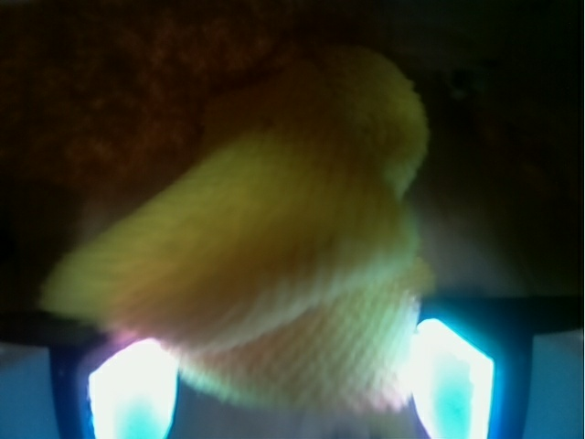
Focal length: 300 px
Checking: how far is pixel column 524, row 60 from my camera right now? ~0.09 m.
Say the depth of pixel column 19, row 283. ~0.09 m.
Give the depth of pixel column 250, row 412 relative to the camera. ~0.08 m.
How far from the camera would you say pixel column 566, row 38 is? ~0.09 m.
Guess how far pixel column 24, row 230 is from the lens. ~0.09 m.
